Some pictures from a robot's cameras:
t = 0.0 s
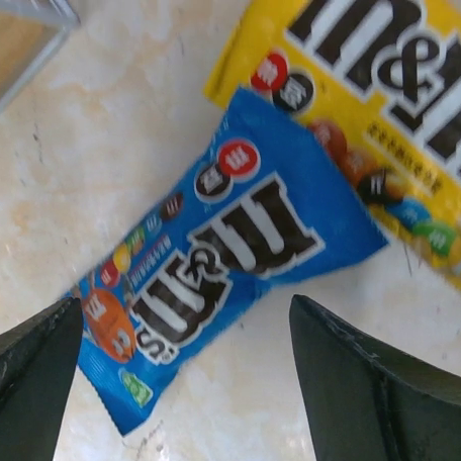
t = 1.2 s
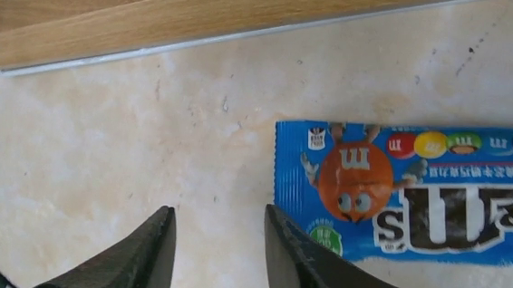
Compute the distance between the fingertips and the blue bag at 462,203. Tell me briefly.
Around 89 mm, I'd say.
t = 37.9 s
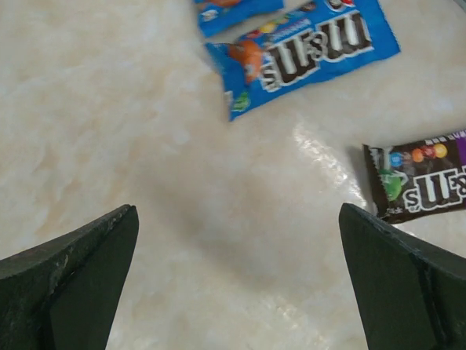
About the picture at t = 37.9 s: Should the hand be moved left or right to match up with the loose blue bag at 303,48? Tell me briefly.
right
